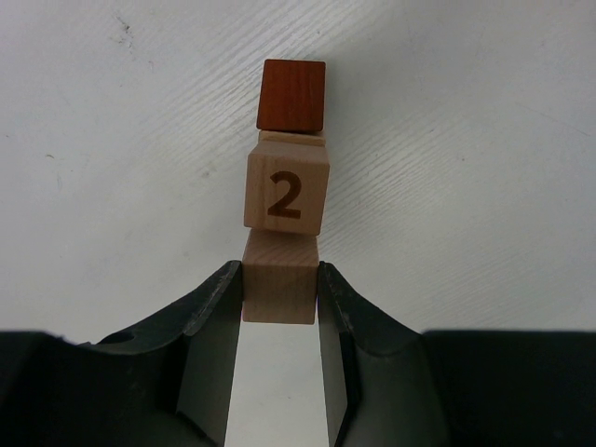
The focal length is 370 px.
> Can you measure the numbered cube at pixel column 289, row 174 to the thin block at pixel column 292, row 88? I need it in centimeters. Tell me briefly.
approx 5.7 cm
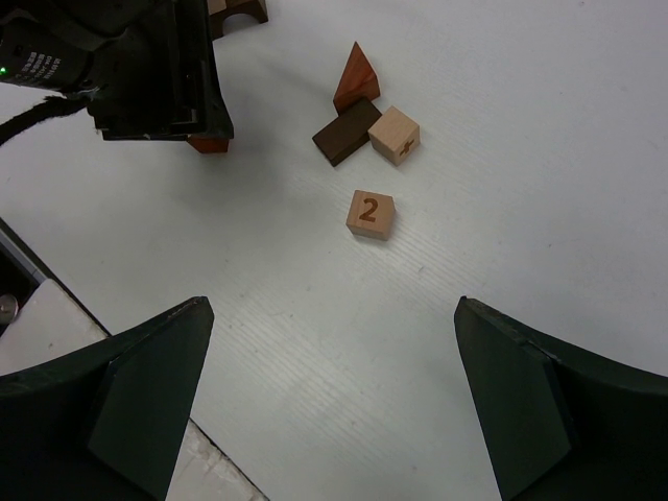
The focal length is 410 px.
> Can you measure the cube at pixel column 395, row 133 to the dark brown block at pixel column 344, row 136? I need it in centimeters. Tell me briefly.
approx 4.7 cm
